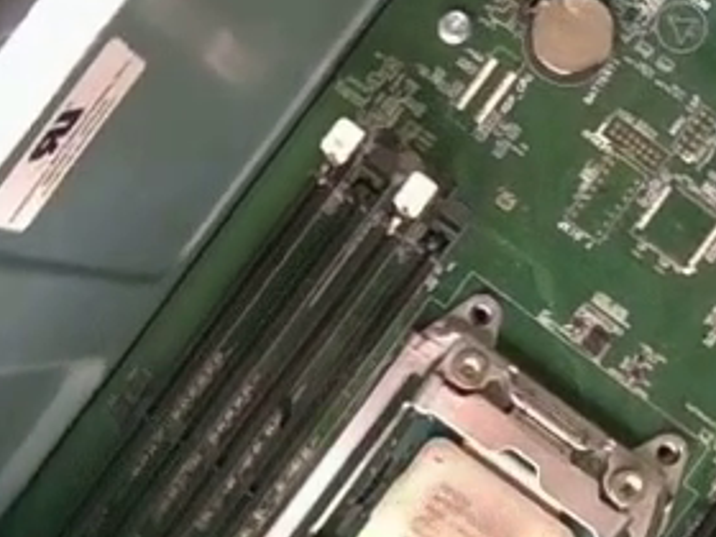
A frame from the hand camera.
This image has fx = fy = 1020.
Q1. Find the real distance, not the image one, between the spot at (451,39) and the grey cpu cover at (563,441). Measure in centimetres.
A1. Approximately 9.9 centimetres.

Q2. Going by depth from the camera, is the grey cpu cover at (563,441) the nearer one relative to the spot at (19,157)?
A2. No.

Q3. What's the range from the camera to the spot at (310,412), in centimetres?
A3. Approximately 23.8 centimetres.

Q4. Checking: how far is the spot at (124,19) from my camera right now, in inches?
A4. Approximately 4.0 inches.

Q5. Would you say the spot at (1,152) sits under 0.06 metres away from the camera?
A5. No.

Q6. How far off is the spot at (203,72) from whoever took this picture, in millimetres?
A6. Approximately 172 millimetres.

